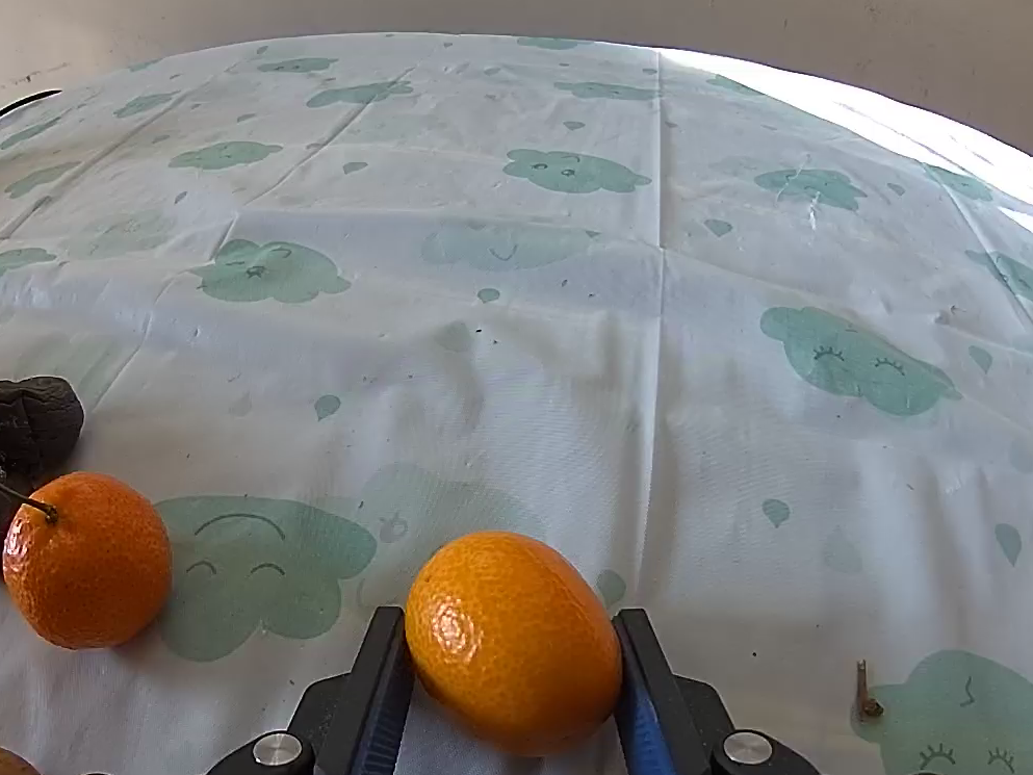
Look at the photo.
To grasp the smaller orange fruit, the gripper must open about 40 millimetres.
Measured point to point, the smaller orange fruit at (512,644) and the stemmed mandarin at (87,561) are 84 millimetres apart.
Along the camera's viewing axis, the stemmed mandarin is 106 millimetres out.
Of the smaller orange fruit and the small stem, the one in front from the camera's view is the smaller orange fruit.
